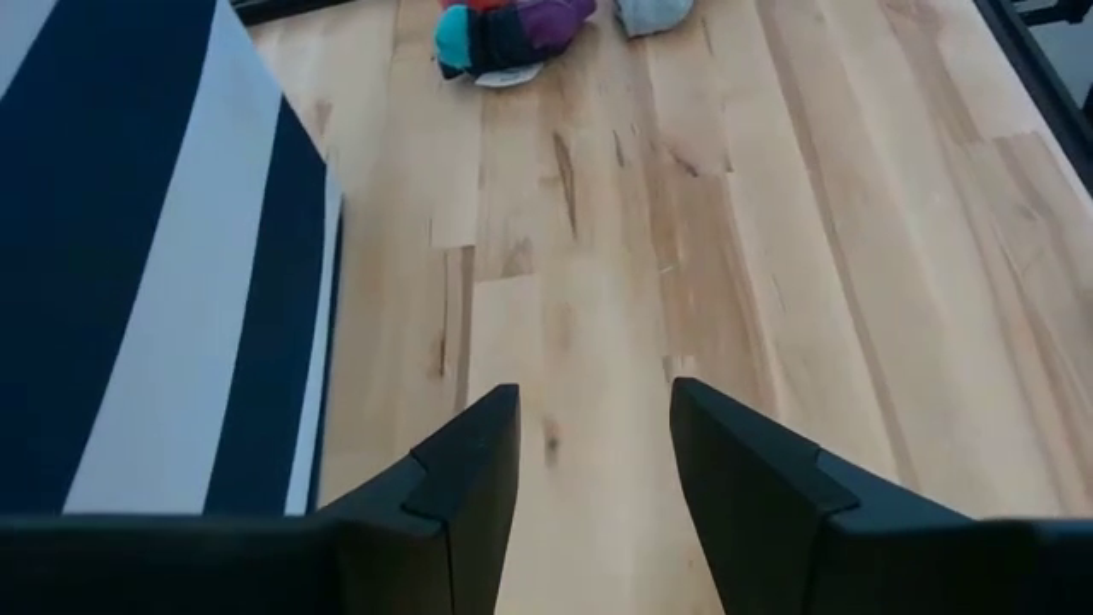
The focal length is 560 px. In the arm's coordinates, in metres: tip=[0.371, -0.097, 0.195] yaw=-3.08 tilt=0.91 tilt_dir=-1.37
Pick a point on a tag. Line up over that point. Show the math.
Tag: pixel (506, 77)
Where the gripper would land: (646, 556)
Offset right in the picture ≈ -0.081 m
Offset up in the picture ≈ 0.367 m
Picture right, in the arm's axes = (cos(yaw), sin(yaw)) = (cos(-3.08), sin(-3.08)) = (-0.998, -0.062)
Picture up, in the arm's axes = (-sin(yaw), cos(yaw)) = (0.062, -0.998)
Move = offset right × picture right + offset up × picture up = -0.081 × (-0.998, -0.062) + 0.367 × (0.062, -0.998) = (0.104, -0.361) m
Target = tip + move = (0.371, -0.097) + (0.104, -0.361) = (0.475, -0.458) m
Distance to move = √(0.104² + (-0.361)²) = 0.376 m
Lined up already (within 0.02 m)? 0.376 ≥ 0.02, so no
